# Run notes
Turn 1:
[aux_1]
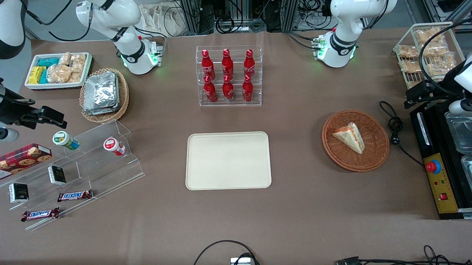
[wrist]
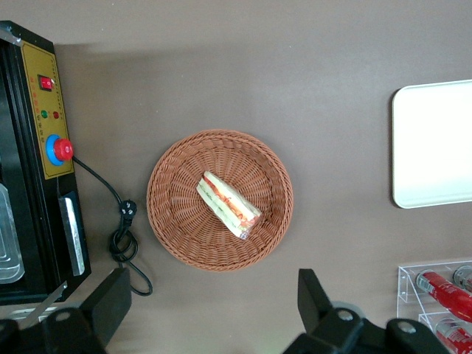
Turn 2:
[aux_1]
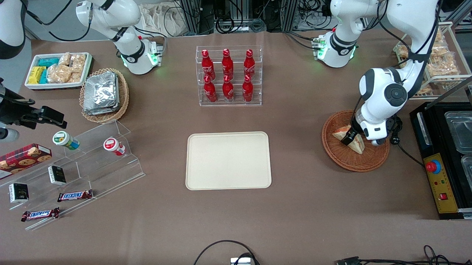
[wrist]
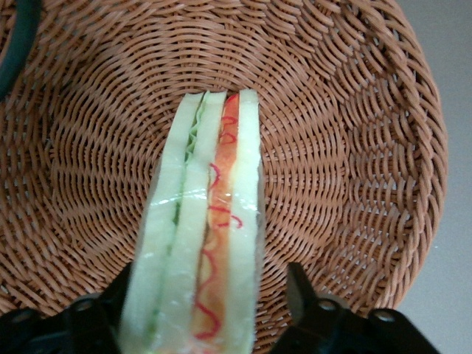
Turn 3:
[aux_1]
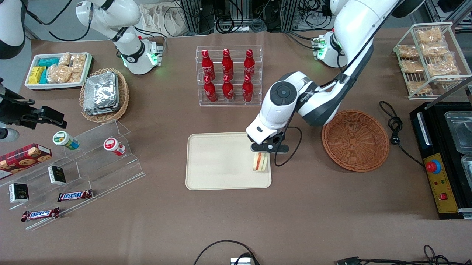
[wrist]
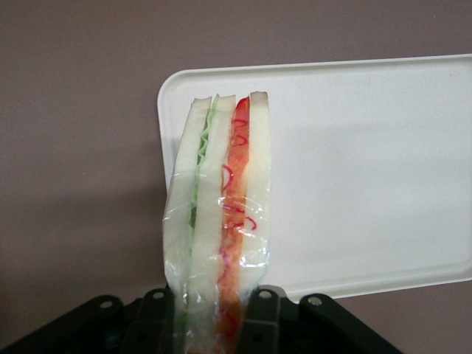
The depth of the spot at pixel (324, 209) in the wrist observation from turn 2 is twenty-one centimetres.
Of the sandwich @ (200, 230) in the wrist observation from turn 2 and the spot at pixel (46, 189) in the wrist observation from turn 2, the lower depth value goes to the sandwich @ (200, 230) in the wrist observation from turn 2.
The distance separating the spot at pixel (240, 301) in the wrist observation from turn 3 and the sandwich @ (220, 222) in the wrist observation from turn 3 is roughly three centimetres.
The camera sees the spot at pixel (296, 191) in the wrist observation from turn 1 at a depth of sixty-three centimetres.
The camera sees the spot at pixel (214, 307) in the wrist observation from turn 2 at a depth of eleven centimetres.
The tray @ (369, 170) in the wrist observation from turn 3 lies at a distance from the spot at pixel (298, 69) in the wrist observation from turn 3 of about fourteen centimetres.
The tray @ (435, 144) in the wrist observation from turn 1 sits sixty-two centimetres from the camera.
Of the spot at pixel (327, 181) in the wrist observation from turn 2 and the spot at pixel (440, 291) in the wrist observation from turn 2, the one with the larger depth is the spot at pixel (440, 291) in the wrist observation from turn 2.
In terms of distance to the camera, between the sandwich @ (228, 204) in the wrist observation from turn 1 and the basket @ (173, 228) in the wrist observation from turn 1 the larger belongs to the basket.
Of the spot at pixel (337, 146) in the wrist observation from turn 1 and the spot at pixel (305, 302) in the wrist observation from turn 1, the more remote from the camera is the spot at pixel (337, 146) in the wrist observation from turn 1.
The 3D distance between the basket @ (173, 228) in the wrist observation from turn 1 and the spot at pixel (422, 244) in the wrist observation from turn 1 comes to fifty-seven centimetres.
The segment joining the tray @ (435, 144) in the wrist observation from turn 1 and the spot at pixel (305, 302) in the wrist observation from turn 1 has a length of sixty-five centimetres.
